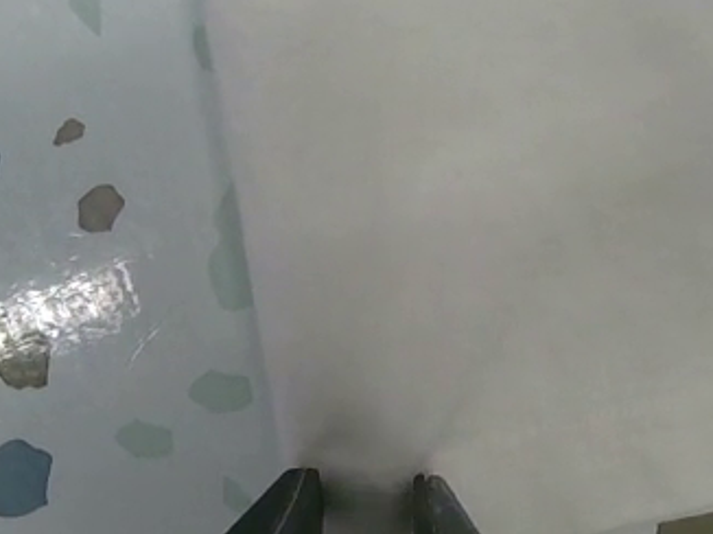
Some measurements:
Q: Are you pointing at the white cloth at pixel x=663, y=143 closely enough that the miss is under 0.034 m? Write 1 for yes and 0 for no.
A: 0
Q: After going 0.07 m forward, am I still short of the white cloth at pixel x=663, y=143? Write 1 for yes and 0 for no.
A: 0
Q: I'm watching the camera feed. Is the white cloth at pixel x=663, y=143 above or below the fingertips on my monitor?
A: above
